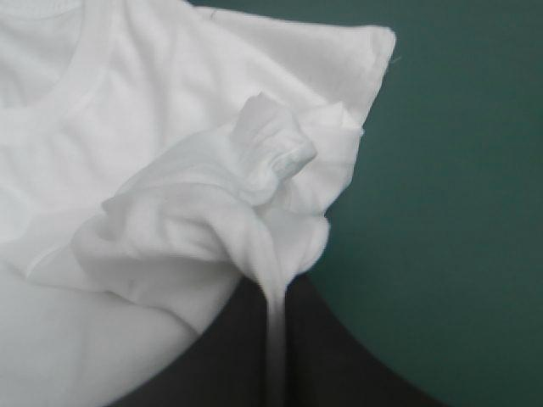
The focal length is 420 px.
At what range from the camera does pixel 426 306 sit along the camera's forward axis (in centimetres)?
25.5

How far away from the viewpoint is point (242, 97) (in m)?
0.265

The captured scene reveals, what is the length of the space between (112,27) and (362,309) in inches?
9.55

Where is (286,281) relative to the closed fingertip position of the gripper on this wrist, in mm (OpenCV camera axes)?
(3, -8, -17)

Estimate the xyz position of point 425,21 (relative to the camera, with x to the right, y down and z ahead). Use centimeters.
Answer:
(9.8, -10.3, 26.8)

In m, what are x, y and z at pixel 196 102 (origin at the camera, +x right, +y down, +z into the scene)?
(-0.047, -0.052, 0.269)

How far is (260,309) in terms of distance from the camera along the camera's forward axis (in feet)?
0.303

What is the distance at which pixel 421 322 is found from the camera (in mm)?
255

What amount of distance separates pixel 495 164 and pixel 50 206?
0.278m

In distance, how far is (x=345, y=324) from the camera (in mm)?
257

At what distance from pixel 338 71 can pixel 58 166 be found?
189mm

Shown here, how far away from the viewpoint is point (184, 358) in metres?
0.074

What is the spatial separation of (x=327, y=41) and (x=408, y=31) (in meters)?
0.052

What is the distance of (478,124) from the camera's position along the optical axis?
0.858ft

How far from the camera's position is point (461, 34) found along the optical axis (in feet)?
0.874

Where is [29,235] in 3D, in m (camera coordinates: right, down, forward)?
(-0.149, 0.032, 0.261)

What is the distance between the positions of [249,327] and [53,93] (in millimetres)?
254

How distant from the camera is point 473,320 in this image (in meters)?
0.253

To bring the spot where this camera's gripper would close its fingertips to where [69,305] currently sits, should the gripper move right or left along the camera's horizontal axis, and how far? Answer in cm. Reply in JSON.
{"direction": "left", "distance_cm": 11.2}

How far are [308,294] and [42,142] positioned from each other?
9.44 inches

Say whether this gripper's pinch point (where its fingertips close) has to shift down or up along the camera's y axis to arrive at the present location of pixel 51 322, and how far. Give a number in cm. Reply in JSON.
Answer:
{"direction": "down", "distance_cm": 4.4}

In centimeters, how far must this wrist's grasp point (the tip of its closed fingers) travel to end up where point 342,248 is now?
14.6
